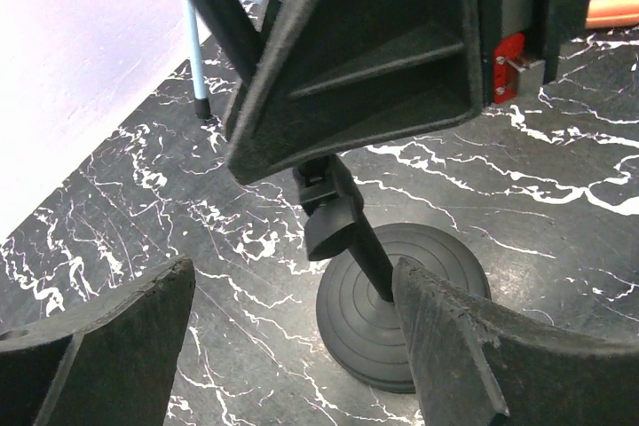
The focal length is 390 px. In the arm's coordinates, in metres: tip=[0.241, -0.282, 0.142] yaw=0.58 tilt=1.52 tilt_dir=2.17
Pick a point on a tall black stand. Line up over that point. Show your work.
Tall black stand: pixel (357, 317)
Where the gripper would land: (369, 351)
Error right in the picture ≈ -0.006 m
Error up in the picture ≈ 0.023 m
Picture right, in the arm's axes = (cos(yaw), sin(yaw)) = (cos(0.58), sin(0.58)) = (0.836, 0.548)
Picture up, in the arm's axes = (-sin(yaw), cos(yaw)) = (-0.548, 0.836)
Move = error right · picture right + error up · picture up = -0.006 · (0.836, 0.548) + 0.023 · (-0.548, 0.836) = (-0.018, 0.016) m
Target = tip + move = (0.241, -0.282) + (-0.018, 0.016) = (0.223, -0.266) m
Length of the move = √((-0.018)² + 0.016²) = 0.024 m
Lined up already (within 0.02 m)? 0.024 ≥ 0.02, so no
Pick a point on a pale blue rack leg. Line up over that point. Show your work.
Pale blue rack leg: pixel (202, 111)
Where the gripper would land: (369, 351)
Error right in the picture ≈ -0.174 m
Error up in the picture ≈ 0.311 m
Picture right, in the arm's axes = (cos(yaw), sin(yaw)) = (cos(0.58), sin(0.58)) = (0.836, 0.548)
Picture up, in the arm's axes = (-sin(yaw), cos(yaw)) = (-0.548, 0.836)
Move = error right · picture right + error up · picture up = -0.174 · (0.836, 0.548) + 0.311 · (-0.548, 0.836) = (-0.316, 0.165) m
Target = tip + move = (0.241, -0.282) + (-0.316, 0.165) = (-0.075, -0.117) m
Length of the move = √((-0.316)² + 0.165²) = 0.356 m
Lined up already (within 0.02 m)? 0.356 ≥ 0.02, so no
